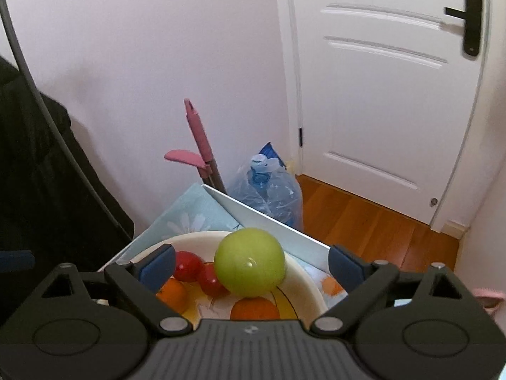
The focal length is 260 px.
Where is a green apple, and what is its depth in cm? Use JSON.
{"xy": [249, 263], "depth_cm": 17.7}
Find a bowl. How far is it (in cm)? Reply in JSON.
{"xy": [298, 298], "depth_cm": 19.9}
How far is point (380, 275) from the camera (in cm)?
7.8
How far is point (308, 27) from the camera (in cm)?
91.9
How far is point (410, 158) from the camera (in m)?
0.971
